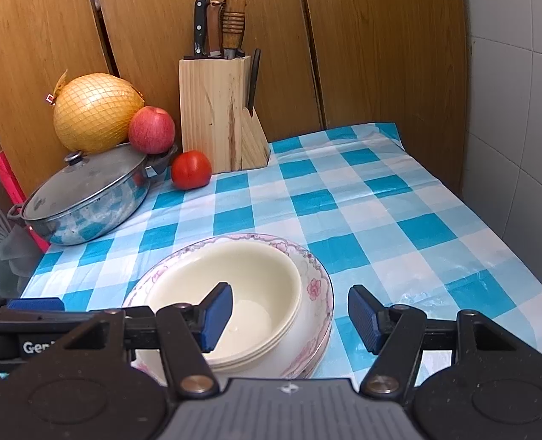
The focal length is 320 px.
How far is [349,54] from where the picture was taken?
544 mm

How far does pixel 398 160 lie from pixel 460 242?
0.735ft

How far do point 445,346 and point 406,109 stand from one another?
653mm

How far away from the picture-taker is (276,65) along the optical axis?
0.553 metres

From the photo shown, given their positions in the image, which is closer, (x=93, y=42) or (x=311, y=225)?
(x=311, y=225)

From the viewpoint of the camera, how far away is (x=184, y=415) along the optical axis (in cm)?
4.7

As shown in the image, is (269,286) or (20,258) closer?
(269,286)

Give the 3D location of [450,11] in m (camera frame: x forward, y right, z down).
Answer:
(0.486, 0.376, -0.450)

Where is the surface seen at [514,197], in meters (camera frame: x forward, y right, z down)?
(0.541, 0.531, -0.048)

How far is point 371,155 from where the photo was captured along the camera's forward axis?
525 mm

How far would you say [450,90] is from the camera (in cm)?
59.7

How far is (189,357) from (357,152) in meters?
0.530

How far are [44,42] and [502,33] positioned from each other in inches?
36.77

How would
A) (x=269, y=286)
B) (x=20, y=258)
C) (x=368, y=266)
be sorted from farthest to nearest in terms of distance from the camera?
1. (x=20, y=258)
2. (x=368, y=266)
3. (x=269, y=286)

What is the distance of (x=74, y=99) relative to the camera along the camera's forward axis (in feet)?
1.364

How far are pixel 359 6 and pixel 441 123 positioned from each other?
33.7cm

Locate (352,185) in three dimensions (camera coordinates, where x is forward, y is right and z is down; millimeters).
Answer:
(450, 118, -51)

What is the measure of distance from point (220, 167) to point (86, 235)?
0.869 ft

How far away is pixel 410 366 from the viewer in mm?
61

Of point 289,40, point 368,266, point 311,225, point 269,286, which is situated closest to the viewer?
point 269,286

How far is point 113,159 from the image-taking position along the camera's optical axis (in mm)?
479

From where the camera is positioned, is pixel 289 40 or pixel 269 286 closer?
pixel 269 286

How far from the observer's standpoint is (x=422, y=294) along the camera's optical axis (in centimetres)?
26.6
